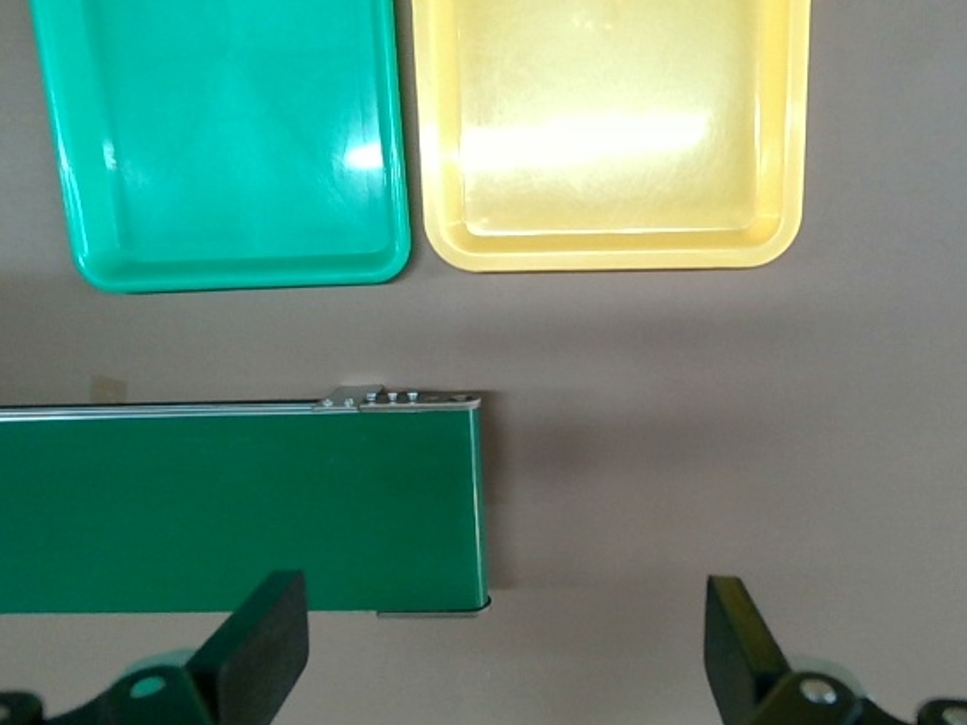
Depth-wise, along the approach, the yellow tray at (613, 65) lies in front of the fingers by 34.5 cm.
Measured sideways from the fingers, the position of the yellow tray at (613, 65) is 5.4 cm right.
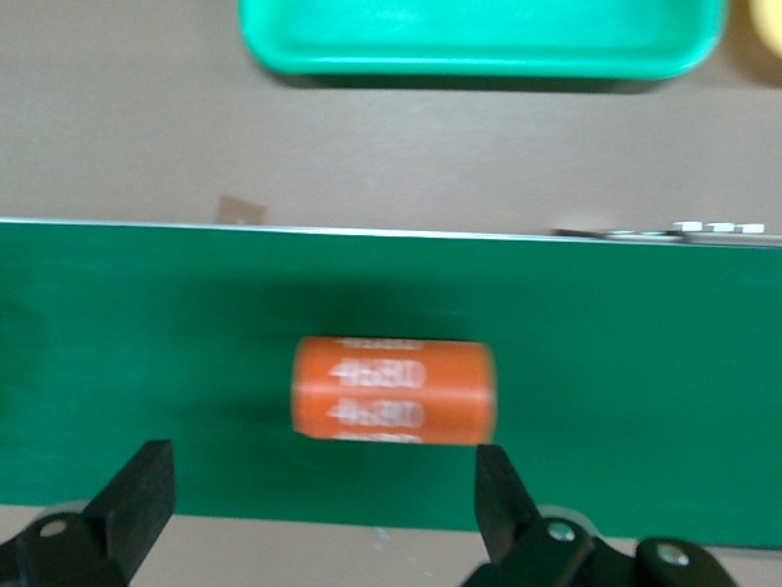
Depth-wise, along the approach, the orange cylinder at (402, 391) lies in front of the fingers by 3.3 cm.
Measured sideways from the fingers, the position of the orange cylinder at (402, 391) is 2.6 cm right.
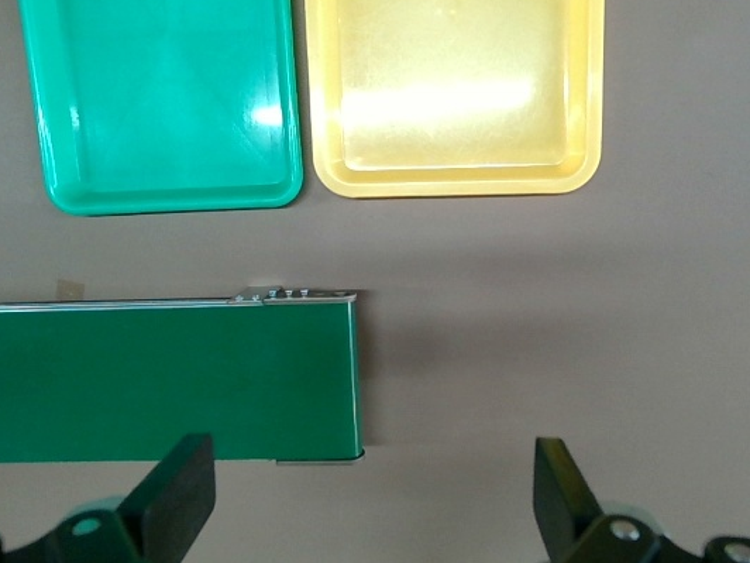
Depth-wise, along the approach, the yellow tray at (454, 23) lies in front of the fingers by 37.4 cm.
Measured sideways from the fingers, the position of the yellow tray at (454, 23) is 5.1 cm right.
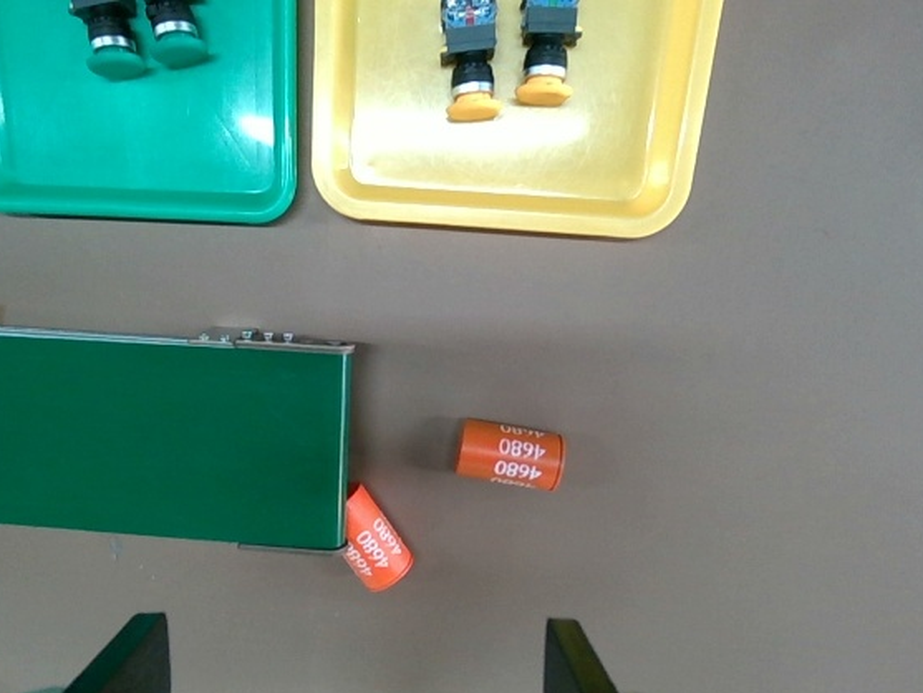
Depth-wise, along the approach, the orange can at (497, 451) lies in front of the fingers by 33.1 cm.
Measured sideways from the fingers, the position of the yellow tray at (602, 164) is 15.8 cm right.
